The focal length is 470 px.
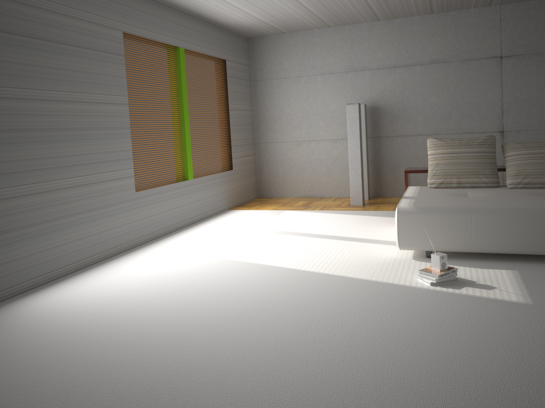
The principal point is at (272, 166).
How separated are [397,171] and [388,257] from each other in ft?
13.1

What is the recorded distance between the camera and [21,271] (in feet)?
13.7

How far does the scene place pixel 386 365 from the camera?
8.49 ft

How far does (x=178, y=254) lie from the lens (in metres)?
5.25

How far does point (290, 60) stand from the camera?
351 inches

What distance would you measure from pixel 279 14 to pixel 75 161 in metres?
4.08

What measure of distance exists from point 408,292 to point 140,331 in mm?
2030

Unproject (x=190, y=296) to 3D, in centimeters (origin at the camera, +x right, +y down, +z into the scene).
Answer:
(-67, 107, 387)

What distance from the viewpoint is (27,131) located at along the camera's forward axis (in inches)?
169

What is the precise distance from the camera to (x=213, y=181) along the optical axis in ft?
25.1

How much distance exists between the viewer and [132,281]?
436cm

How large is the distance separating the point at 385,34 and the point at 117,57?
4.82 m

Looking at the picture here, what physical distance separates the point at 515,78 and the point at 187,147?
538 cm

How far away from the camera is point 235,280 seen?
4232mm

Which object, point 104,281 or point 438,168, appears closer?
point 104,281

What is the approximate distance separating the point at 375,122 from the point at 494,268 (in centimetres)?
464

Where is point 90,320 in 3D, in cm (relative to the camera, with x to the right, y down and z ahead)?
(-134, 114, 348)

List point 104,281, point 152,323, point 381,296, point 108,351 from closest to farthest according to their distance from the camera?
point 108,351, point 152,323, point 381,296, point 104,281

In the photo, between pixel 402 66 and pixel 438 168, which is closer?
pixel 438 168

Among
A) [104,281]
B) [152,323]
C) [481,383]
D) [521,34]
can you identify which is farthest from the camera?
[521,34]

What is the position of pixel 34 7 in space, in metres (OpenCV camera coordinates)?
(-2.23, -1.49, 4.40)

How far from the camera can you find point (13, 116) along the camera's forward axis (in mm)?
4152
